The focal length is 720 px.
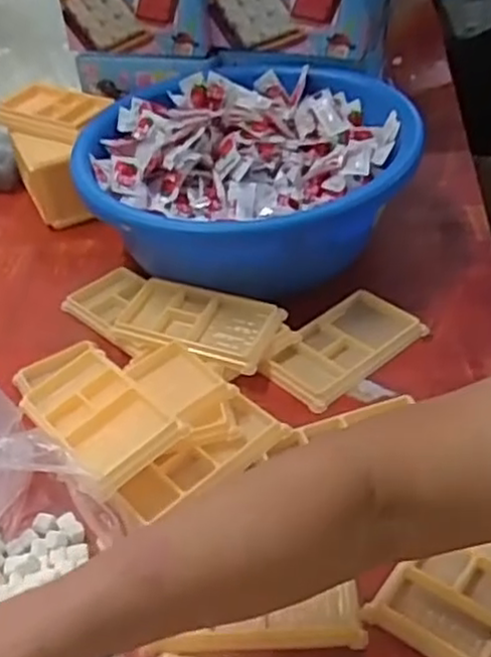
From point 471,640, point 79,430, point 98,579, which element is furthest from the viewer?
point 79,430

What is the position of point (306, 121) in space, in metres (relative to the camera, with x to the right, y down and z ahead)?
(0.063, -0.216, 0.785)

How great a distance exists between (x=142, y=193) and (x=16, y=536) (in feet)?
1.118

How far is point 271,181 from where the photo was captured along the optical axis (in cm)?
72.9

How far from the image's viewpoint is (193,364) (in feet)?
1.909

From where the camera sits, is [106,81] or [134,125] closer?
[134,125]

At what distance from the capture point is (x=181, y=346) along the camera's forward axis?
1.967ft

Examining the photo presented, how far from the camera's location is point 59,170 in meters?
0.761

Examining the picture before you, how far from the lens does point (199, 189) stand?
0.740 m

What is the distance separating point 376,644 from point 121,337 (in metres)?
0.332

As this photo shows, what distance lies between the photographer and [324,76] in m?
0.787

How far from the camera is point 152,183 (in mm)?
728

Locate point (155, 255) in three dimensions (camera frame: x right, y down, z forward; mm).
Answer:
(-81, -64, 648)

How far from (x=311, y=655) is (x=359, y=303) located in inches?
13.30

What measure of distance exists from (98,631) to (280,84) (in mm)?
636

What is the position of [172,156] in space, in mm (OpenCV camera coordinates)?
(-73, -167, 724)

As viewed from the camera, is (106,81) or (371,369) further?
(106,81)

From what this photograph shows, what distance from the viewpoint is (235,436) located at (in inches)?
21.43

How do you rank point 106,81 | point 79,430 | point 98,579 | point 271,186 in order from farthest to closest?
point 106,81, point 271,186, point 79,430, point 98,579

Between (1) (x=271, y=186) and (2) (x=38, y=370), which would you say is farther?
(1) (x=271, y=186)

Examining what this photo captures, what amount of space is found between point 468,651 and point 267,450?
192mm

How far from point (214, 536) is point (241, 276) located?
13.21 inches

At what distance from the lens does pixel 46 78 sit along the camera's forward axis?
102.2 centimetres
